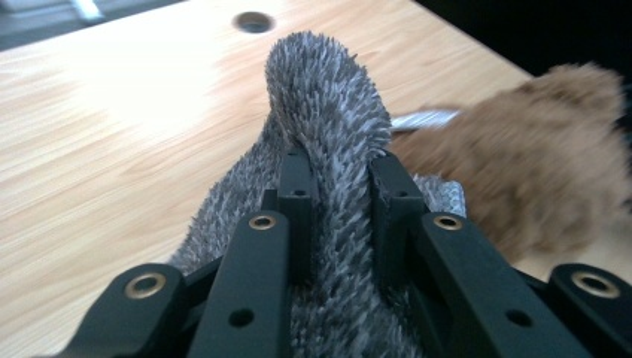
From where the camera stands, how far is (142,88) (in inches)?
13.03

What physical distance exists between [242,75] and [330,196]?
30.4cm

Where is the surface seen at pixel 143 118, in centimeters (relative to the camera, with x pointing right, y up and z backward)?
(-16.6, 5.8, -31.0)

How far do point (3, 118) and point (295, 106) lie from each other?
32.0 cm

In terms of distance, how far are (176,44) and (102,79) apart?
93mm

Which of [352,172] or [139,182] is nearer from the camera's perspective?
[352,172]

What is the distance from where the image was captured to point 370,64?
0.41m

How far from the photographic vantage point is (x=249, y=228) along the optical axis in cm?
7.4

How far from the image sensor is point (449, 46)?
45.4cm

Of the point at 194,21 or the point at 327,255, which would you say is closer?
the point at 327,255

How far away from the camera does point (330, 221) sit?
3.69 inches

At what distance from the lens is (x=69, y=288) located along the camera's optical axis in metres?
0.22

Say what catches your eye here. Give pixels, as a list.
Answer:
- small white sewn-in label (425, 118)

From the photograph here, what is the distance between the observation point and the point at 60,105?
305 millimetres

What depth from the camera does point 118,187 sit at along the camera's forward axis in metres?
0.27

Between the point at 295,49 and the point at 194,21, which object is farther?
the point at 194,21

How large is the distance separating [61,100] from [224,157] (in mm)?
169

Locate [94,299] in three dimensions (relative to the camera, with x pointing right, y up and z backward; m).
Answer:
(-0.152, -0.082, -0.220)
